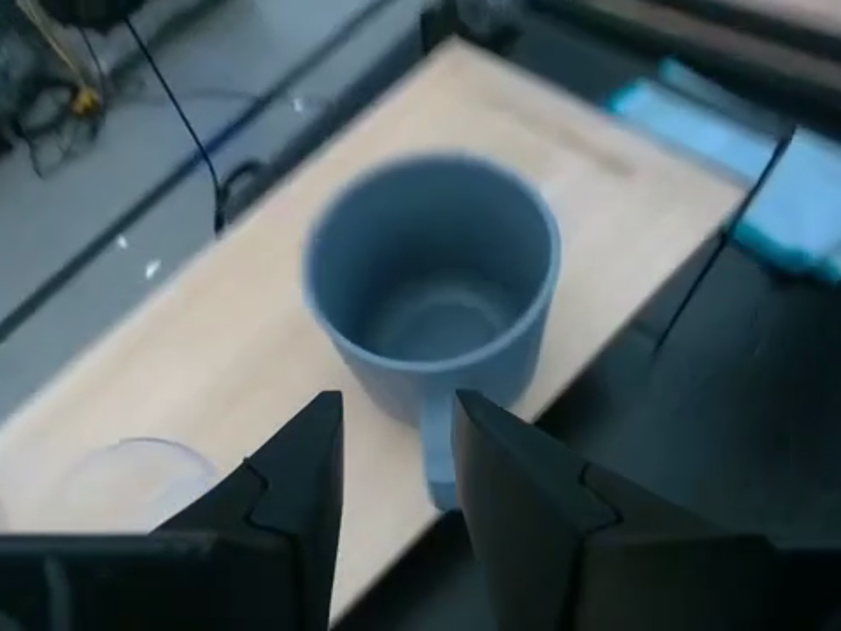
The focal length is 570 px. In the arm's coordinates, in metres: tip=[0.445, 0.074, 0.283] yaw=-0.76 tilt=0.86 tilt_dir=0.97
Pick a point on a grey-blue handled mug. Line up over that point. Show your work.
Grey-blue handled mug: pixel (435, 242)
Going straight down, the gripper lands at: (449, 566)
Offset right in the picture ≈ 0.009 m, ignoring height (the point only appears left of the landing spot because of the viewpoint)
Offset up in the picture ≈ 0.105 m
Picture right, in the arm's axes = (cos(yaw), sin(yaw)) = (cos(-0.76), sin(-0.76)) = (0.725, -0.689)
Picture up, in the arm's axes = (-sin(yaw), cos(yaw)) = (0.689, 0.725)
Move = offset right × picture right + offset up × picture up = 0.009 × (0.725, -0.689) + 0.105 × (0.689, 0.725) = (0.079, 0.070) m
New position = tip + move = (0.445, 0.074) + (0.079, 0.070) = (0.524, 0.144) m
Distance to move = √(0.079² + 0.070²) = 0.106 m
Lined up before the move (within 0.02 m)? 0.106 ≥ 0.02, so no
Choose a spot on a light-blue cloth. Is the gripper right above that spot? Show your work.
Light-blue cloth: pixel (824, 216)
Going straight down, the gripper lands at: (449, 566)
Offset right in the picture ≈ 0.273 m
Offset up in the picture ≈ 0.214 m
Picture right, in the arm's axes = (cos(yaw), sin(yaw)) = (cos(-0.76), sin(-0.76)) = (0.725, -0.689)
Picture up, in the arm's axes = (-sin(yaw), cos(yaw)) = (0.689, 0.725)
Move = offset right × picture right + offset up × picture up = 0.273 × (0.725, -0.689) + 0.214 × (0.689, 0.725) = (0.345, -0.033) m
New position = tip + move = (0.445, 0.074) + (0.345, -0.033) = (0.790, 0.041) m
Distance to move = √(0.345² + (-0.033)²) = 0.347 m
Lined up (within 0.02 m)? 0.347 ≥ 0.02, so no
